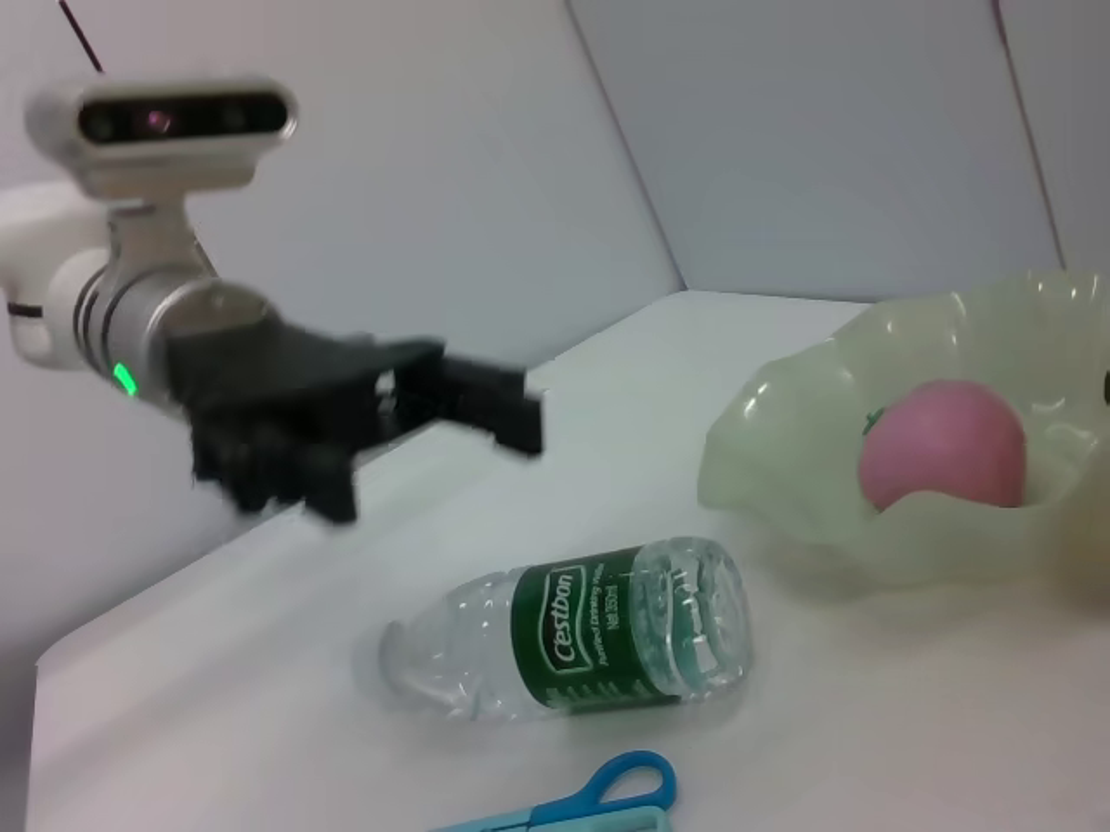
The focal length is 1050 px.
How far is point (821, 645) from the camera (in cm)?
41.6
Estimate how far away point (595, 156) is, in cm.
90.5
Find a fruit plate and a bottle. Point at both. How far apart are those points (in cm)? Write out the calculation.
Fruit plate: pixel (1027, 337), depth ≈ 50.2 cm
Bottle: pixel (642, 624), depth ≈ 39.4 cm
Difference in the image plane ≈ 22.3 cm
Depth difference = 50.2 - 39.4 = 10.8 cm
Distance = √(difference in the image plane² + depth difference²) = √(22.3² + 10.8²) = 24.8 cm
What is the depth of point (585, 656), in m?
0.403
